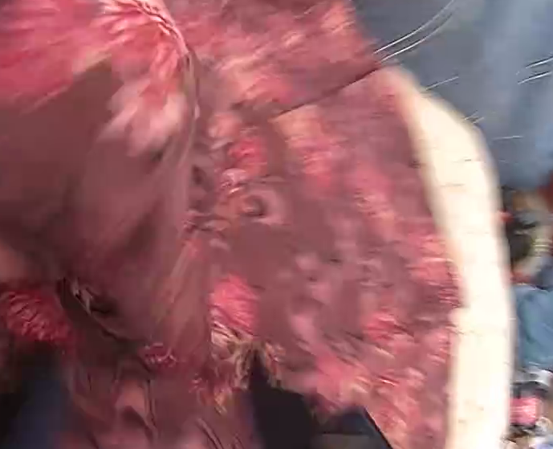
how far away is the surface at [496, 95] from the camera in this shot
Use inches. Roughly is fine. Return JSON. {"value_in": 20}
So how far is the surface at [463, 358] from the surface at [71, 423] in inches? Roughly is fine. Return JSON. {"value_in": 15}
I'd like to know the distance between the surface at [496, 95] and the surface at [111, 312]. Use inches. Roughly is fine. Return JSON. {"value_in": 21}
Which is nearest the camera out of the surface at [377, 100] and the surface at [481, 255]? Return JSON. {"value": "surface at [377, 100]"}
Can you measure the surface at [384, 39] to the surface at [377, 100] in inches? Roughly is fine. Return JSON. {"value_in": 4}
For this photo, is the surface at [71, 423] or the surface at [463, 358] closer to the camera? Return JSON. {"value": "surface at [71, 423]"}
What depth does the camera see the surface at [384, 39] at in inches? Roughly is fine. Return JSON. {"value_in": 16}
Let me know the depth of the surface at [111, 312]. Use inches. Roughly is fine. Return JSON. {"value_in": 5}
